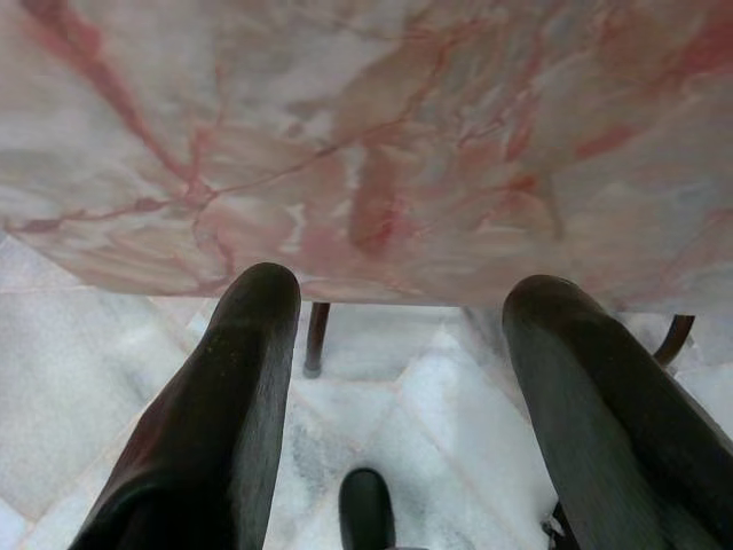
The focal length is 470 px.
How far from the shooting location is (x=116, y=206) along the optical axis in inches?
9.79

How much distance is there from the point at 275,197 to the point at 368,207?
48 mm

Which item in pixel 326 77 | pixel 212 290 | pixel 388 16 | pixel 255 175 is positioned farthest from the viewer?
pixel 212 290

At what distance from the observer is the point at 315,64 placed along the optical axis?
0.15 meters

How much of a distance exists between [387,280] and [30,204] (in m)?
0.23

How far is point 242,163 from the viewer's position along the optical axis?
208 mm

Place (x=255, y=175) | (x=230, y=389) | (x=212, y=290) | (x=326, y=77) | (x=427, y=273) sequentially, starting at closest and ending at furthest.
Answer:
(x=230, y=389) → (x=326, y=77) → (x=255, y=175) → (x=427, y=273) → (x=212, y=290)

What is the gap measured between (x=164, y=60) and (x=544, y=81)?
13.0cm

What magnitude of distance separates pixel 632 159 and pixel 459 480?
0.53 metres

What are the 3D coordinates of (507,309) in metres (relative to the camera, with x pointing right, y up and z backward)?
(0.032, -0.008, -0.106)

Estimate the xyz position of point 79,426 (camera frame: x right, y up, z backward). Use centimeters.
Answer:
(-39.3, -20.7, -62.8)

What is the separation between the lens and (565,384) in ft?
0.25

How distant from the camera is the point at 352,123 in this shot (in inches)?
7.15

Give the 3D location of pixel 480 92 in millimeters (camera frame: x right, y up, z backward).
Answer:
(40, 65, -166)

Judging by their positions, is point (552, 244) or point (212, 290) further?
point (212, 290)

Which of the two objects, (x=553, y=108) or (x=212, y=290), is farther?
(x=212, y=290)

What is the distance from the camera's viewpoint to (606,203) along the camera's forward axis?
0.770ft

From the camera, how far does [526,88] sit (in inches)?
6.46

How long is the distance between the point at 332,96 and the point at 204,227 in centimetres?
13.6

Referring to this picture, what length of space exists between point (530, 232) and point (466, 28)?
149 millimetres

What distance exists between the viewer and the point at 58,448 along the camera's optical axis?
0.62 metres

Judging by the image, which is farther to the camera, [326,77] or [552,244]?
[552,244]

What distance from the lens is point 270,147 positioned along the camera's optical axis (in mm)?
197
